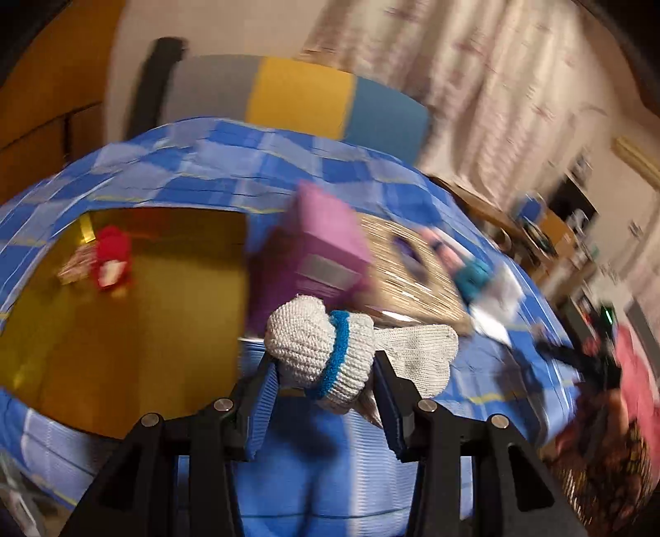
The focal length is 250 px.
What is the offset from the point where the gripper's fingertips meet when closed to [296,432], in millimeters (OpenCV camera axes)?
(-22, 79, 47)

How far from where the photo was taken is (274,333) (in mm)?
105

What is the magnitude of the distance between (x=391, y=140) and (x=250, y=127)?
60.0cm

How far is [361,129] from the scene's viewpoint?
2.884 feet

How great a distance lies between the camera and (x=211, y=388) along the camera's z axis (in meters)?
0.196

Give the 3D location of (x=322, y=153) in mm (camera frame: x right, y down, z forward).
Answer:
(-7, -456, 774)

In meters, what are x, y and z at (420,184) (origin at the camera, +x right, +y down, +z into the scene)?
(0.300, -0.326, 0.708)

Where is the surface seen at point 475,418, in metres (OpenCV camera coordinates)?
(0.184, 0.158, 0.239)

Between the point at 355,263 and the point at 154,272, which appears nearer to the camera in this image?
the point at 355,263

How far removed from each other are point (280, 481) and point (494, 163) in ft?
5.446

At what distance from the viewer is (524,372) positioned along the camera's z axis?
325 mm

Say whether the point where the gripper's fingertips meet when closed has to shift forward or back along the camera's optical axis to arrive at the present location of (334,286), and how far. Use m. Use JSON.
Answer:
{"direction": "forward", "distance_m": 0.065}

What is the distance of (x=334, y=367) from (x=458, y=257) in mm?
473

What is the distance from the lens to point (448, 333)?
138 mm

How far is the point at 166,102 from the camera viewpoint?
660 mm

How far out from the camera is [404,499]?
0.151 m

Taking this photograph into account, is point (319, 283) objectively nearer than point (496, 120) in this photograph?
Yes

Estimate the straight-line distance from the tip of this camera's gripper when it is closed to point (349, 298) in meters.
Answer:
0.081

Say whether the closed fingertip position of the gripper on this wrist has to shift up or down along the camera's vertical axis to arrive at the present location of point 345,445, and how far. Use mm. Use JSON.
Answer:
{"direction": "down", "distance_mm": 91}

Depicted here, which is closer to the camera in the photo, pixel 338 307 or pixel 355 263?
pixel 355 263

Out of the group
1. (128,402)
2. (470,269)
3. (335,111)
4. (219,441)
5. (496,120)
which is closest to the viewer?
(219,441)

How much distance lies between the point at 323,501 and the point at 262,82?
44.22 inches

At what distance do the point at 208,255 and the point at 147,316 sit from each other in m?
0.118

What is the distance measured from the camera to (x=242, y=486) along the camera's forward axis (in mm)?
145

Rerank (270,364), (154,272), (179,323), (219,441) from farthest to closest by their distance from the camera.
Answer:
(154,272) > (179,323) > (270,364) > (219,441)

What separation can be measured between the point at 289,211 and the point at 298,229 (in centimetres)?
4.4

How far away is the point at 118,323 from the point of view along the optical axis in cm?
20.1
